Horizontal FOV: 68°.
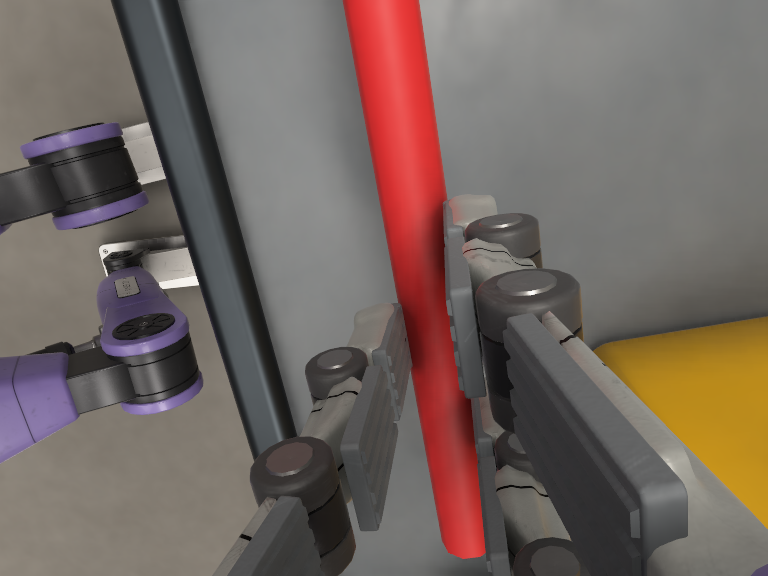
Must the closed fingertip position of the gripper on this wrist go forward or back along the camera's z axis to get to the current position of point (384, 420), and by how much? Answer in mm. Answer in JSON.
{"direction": "back", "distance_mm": 25}

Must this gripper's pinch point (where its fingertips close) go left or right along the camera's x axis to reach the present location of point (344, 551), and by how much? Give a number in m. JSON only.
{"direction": "left", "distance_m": 0.019}

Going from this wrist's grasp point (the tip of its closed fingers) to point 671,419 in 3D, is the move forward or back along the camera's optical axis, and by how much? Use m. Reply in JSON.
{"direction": "forward", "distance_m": 0.035}

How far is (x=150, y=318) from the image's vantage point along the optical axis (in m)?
0.66

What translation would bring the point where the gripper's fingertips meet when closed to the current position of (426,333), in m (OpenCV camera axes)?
(-0.001, -0.007, 0.011)

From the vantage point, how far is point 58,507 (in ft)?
4.21

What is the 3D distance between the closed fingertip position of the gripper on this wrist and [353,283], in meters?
0.09

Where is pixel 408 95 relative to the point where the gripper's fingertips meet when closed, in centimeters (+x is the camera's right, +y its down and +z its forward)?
(-0.6, -6.5, -1.0)

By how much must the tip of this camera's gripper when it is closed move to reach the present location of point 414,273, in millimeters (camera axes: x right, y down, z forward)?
(-4, -23, 5)

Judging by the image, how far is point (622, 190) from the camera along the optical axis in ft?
0.71

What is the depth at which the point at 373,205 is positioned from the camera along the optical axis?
0.721ft

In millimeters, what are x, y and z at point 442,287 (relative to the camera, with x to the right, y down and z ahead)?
(16, 0, 153)

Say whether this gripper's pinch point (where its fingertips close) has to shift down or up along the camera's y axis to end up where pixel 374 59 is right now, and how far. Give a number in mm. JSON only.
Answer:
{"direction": "up", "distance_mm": 73}

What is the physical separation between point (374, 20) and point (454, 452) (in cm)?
11.9

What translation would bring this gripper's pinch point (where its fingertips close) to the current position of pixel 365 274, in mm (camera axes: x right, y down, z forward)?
(-20, -25, 84)

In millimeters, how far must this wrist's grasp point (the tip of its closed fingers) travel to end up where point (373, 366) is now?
23

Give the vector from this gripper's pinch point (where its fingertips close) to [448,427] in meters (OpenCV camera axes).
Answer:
(0.007, 0.022, 0.021)

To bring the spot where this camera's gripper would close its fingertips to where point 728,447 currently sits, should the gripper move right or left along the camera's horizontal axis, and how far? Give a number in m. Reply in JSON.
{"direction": "right", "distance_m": 0.087}
